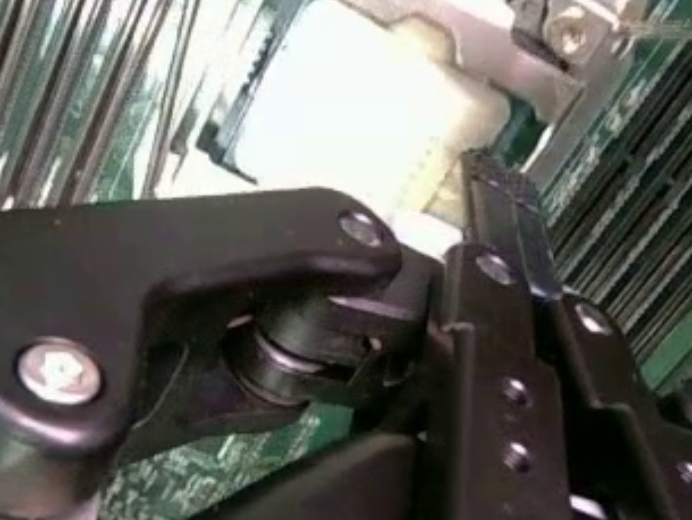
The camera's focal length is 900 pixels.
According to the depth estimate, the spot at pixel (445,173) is 7 inches from the camera.
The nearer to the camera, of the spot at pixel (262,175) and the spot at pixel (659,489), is the spot at pixel (659,489).
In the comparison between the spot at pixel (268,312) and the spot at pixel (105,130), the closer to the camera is the spot at pixel (268,312).
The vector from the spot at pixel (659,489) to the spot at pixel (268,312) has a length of 2 inches.
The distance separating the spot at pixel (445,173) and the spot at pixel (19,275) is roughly 4 inches.
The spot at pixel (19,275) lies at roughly 3 inches from the camera.
